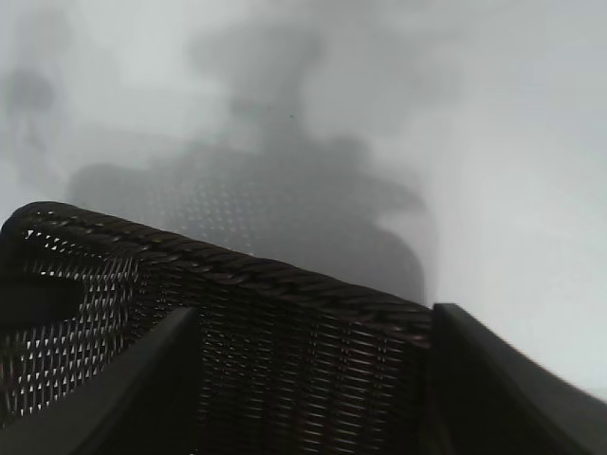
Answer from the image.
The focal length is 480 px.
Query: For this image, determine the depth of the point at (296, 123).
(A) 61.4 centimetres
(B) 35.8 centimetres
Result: B
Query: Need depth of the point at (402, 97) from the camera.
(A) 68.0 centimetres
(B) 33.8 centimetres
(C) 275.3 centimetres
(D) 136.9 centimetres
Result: B
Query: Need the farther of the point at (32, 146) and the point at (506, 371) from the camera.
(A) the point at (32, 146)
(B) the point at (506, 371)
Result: A
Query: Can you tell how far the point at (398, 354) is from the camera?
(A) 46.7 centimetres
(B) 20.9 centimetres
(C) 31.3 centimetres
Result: C
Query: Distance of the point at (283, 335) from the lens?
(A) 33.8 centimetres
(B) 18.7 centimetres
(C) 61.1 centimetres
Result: A
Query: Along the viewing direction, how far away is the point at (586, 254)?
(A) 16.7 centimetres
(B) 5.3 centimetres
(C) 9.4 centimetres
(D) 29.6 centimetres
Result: D
